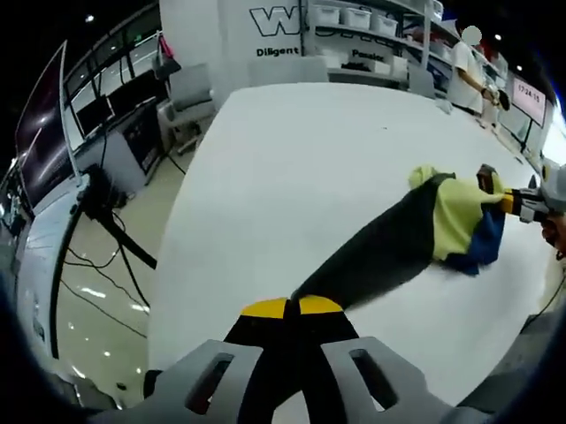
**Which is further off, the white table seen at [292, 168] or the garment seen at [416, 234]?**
The white table.

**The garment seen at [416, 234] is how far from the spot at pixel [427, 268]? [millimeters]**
Approx. 66 mm.

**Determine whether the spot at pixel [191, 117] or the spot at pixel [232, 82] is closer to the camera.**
The spot at pixel [191, 117].

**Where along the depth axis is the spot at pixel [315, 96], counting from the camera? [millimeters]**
Approx. 601 mm.

